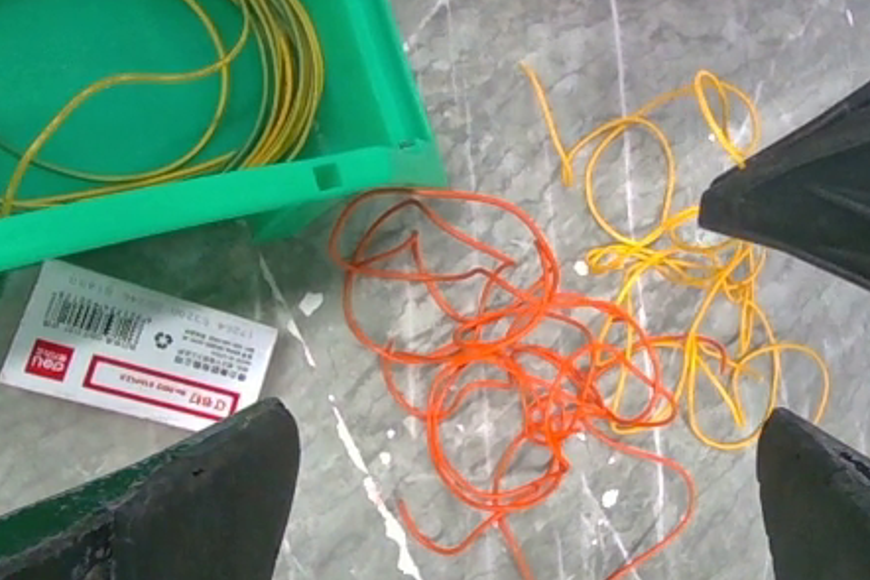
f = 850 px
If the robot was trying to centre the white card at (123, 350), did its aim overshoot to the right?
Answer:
Yes
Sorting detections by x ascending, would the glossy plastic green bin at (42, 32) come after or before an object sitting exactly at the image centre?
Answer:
Before
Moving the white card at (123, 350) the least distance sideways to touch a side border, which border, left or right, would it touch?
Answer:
Left
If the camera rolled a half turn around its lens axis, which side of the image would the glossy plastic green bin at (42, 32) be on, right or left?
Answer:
Right
